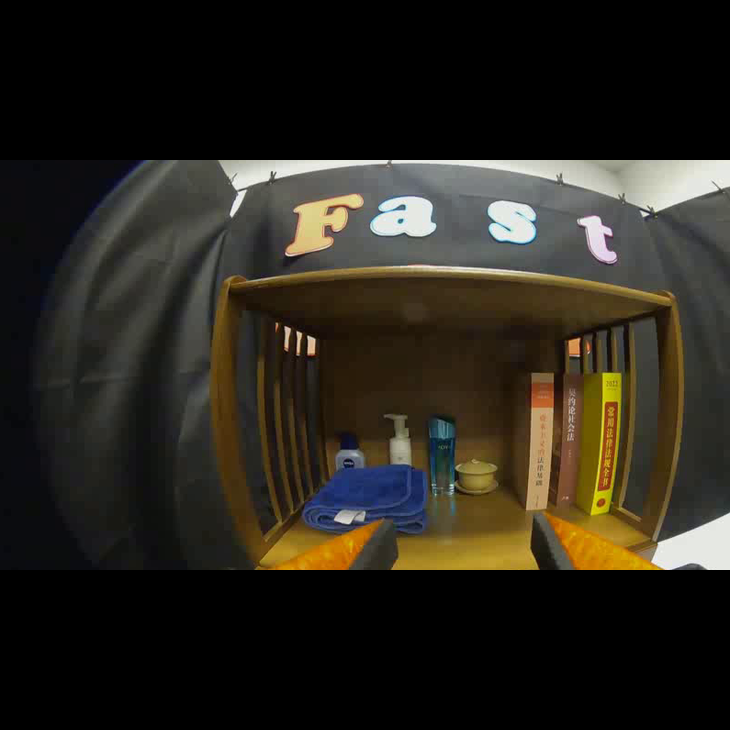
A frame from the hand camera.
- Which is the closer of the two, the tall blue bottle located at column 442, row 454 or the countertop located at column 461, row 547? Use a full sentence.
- Weighing the tall blue bottle located at column 442, row 454 against the countertop located at column 461, row 547 for camera distance, the nearer is the countertop.
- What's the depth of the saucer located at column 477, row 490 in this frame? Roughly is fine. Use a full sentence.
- The saucer located at column 477, row 490 is at a depth of 51 centimeters.
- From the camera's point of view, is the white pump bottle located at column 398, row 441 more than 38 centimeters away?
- Yes
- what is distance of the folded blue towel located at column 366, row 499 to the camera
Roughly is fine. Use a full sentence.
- Relative to the camera, the folded blue towel located at column 366, row 499 sits at a depth of 42 centimeters.
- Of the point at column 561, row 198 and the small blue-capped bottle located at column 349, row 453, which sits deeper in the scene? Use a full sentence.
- Looking at the point at column 561, row 198 and the small blue-capped bottle located at column 349, row 453, the one further back is the point at column 561, row 198.
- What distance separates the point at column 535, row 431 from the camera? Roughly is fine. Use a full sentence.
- Looking through the camera, the point at column 535, row 431 is about 42 centimeters away.
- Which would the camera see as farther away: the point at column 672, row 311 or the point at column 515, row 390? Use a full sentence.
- Between the point at column 672, row 311 and the point at column 515, row 390, the object deeper in the scene is the point at column 515, row 390.
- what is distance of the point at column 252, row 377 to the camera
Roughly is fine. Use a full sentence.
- Seen from the camera, the point at column 252, row 377 lies at a depth of 100 centimeters.
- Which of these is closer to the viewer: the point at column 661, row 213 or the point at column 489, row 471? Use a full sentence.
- Between the point at column 489, row 471 and the point at column 661, row 213, the nearer to the camera turns out to be the point at column 489, row 471.
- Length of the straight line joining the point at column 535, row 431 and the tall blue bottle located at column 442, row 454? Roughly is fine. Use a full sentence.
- In the real scene, the point at column 535, row 431 and the tall blue bottle located at column 442, row 454 are separated by 20 centimeters, point to point.
